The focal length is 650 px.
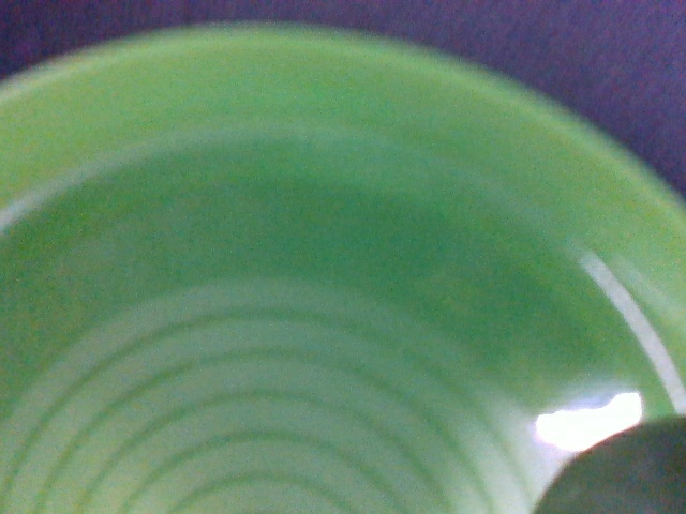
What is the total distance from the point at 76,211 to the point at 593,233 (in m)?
0.09

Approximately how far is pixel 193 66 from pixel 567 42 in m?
0.07

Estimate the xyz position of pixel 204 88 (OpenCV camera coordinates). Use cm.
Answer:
(-2.2, -2.7, 10.4)

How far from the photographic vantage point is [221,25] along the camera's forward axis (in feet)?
0.39

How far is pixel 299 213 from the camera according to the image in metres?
0.12

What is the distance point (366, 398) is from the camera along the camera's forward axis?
0.12 meters

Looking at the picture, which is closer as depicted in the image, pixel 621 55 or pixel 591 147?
pixel 591 147

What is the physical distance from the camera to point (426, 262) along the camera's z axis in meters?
0.12

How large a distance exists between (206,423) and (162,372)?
0.040 feet

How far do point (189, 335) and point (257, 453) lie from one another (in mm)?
24

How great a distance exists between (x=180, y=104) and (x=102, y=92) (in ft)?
0.04

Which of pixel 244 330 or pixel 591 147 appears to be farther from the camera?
pixel 244 330

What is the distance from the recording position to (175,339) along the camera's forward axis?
0.12 meters

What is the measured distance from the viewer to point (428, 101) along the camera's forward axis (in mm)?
100

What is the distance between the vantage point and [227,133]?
0.11m

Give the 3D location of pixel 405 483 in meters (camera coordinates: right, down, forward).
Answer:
(0.011, 0.040, 0.116)

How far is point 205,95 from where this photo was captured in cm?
10.5

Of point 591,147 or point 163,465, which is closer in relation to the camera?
point 591,147

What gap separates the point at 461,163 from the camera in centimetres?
10.7

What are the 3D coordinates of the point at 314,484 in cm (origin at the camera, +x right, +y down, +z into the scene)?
(-0.5, 4.0, 11.7)

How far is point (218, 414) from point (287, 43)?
0.07 m
